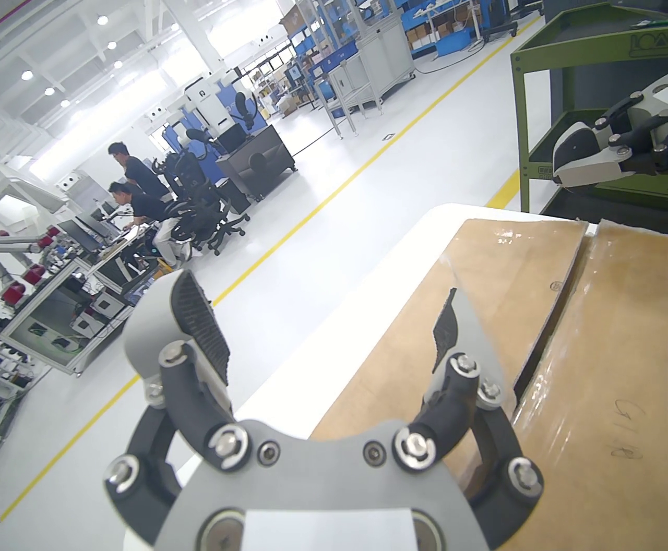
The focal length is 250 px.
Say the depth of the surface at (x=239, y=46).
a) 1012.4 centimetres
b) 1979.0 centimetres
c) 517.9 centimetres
c) 517.9 centimetres
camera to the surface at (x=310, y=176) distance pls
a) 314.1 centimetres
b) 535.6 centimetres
a) 314.1 centimetres
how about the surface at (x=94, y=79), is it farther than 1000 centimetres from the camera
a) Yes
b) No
b) No
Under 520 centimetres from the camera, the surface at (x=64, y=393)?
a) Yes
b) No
a) Yes
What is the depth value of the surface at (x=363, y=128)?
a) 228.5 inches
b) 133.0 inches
b) 133.0 inches
